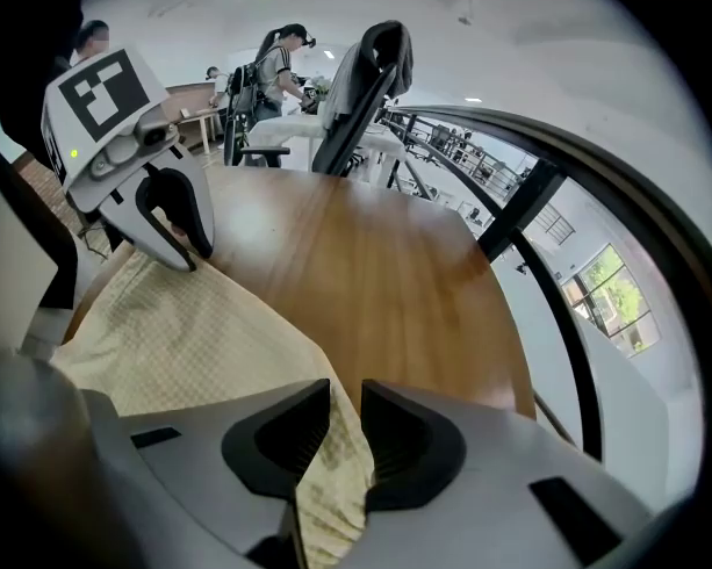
the spot at (489, 308) → the spot at (202, 225) length (cm): 35.4
line length the spot at (294, 338) to the spot at (419, 259) (cm): 18.7
the spot at (490, 369) range from camera (cm): 15.5
estimated depth of the spot at (202, 225) (cm): 13.0
